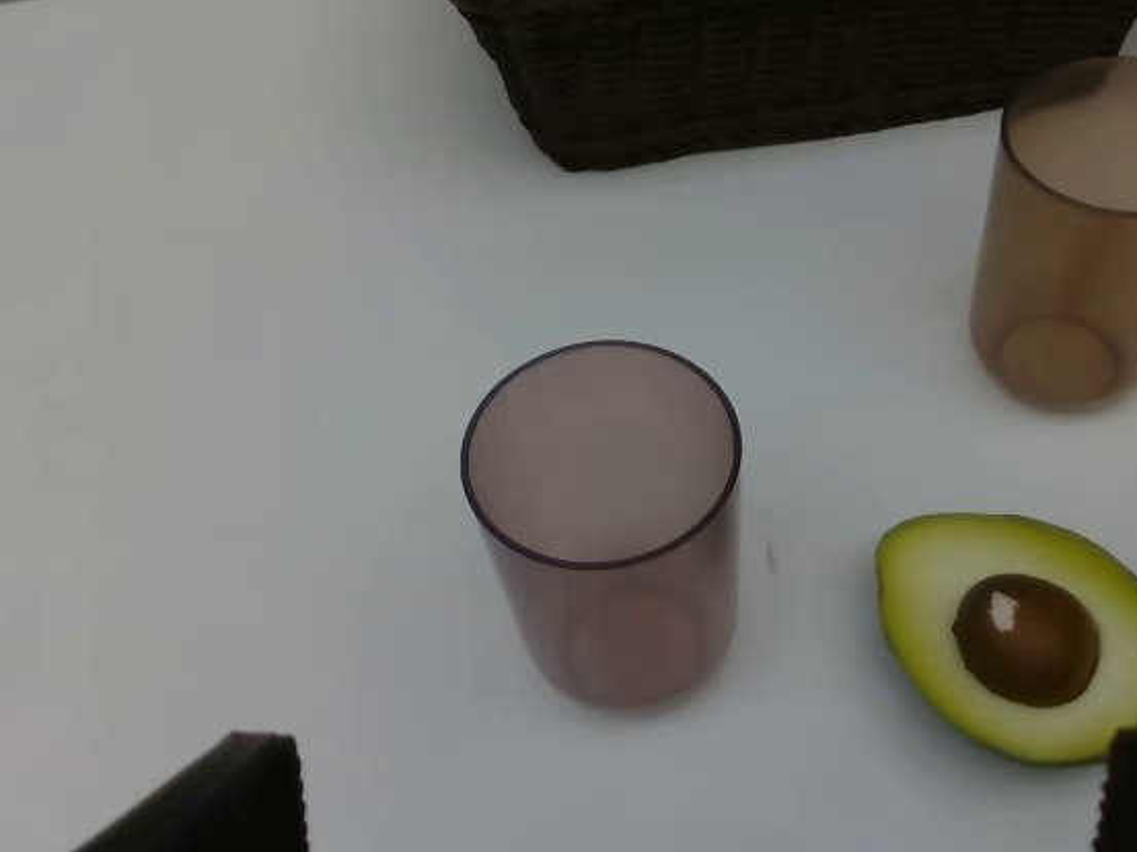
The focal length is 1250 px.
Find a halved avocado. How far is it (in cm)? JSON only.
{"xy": [1027, 632], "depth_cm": 34.1}
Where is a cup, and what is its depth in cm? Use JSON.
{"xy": [601, 519], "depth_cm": 39.5}
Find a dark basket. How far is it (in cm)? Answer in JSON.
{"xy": [823, 50], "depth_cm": 48.1}
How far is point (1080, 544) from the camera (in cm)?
36.4
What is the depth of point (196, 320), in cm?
48.7
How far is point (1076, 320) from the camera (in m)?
0.393
